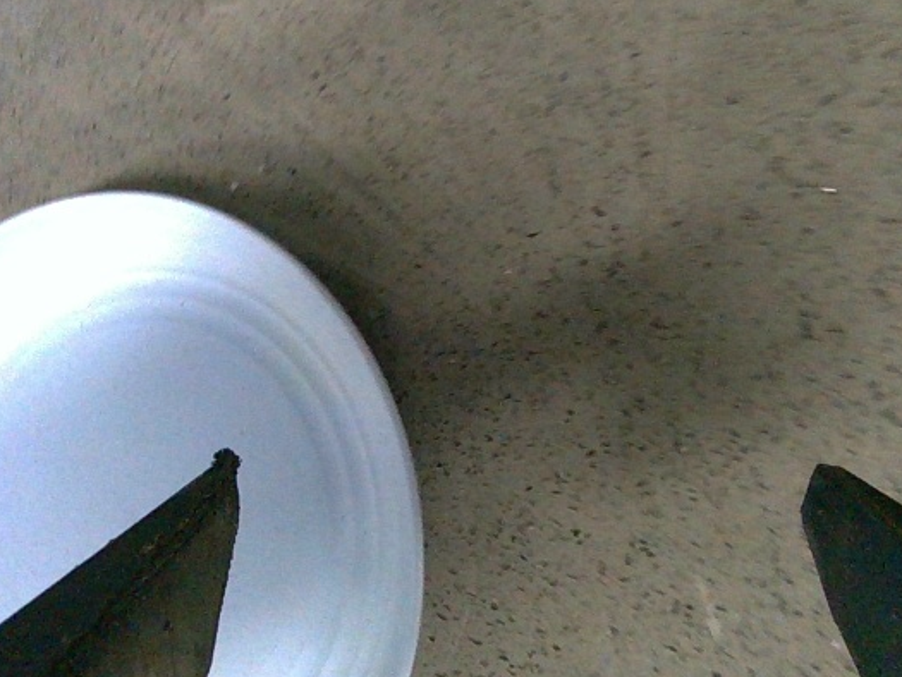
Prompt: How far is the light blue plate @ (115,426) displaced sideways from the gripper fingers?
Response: 12.1 cm to the left

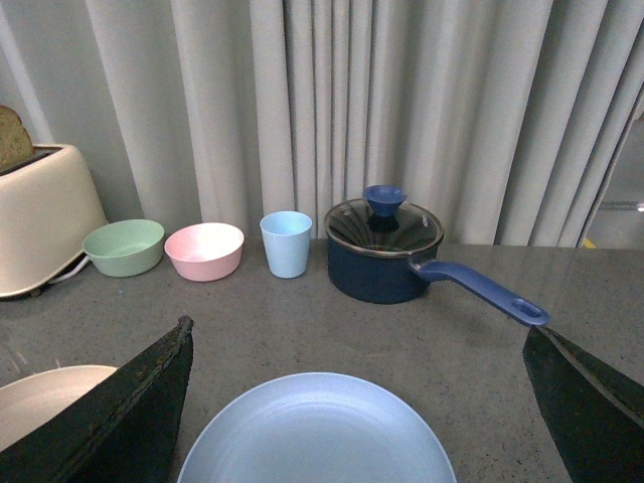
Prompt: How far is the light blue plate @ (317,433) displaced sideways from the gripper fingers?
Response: 1.3 cm to the left

